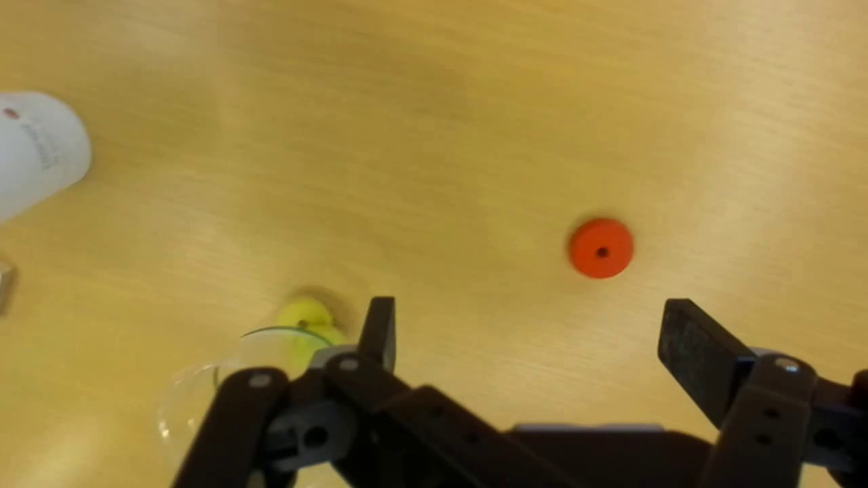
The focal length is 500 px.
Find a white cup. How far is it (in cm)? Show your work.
Pixel: (43, 134)
Endpoints: (45, 95), (45, 198)
Span in the image = 198 - 95 = 103 px
True span ≈ 6.3 cm
Distance = focal length · true span / span in the image = 500 · 6.3 / 103 = 30.6 cm
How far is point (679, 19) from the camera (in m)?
0.253
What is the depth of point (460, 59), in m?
0.274
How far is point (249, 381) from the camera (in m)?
0.105
